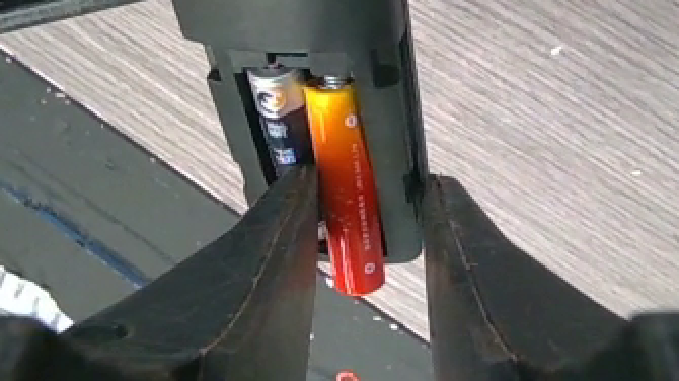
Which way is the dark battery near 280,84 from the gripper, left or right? left
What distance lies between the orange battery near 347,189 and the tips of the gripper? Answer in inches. 0.4
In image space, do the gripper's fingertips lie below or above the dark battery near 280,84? below
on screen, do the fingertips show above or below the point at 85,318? above
